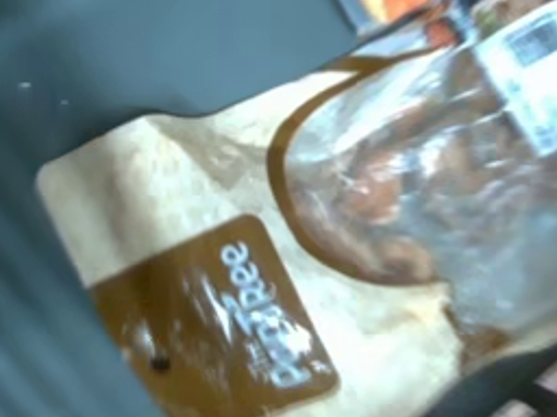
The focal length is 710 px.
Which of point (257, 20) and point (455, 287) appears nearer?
point (455, 287)

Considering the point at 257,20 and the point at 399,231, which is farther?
the point at 257,20

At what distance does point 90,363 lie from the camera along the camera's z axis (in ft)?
0.870

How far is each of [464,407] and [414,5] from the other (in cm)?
15.7

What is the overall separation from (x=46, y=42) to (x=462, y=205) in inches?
6.24

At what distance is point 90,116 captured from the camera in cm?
26.5

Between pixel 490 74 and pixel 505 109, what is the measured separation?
1.4cm

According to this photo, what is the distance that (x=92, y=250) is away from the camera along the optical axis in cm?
25.9

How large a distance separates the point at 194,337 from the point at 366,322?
0.200 ft

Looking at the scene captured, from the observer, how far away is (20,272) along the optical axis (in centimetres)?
26.3

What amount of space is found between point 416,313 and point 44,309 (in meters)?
0.134

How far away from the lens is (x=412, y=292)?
25.0cm

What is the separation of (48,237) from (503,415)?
18.3 centimetres

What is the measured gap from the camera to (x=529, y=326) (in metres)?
0.260

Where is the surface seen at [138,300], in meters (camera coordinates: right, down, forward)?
(-0.049, 0.033, 0.256)

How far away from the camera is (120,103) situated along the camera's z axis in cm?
26.7

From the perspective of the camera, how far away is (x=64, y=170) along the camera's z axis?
0.262m

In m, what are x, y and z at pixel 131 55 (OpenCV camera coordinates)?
(-0.052, -0.055, 0.266)

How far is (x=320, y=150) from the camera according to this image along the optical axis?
10.13 inches

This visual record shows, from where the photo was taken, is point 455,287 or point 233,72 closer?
point 455,287

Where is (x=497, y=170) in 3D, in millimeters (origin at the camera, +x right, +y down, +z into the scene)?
(81, -14, 253)
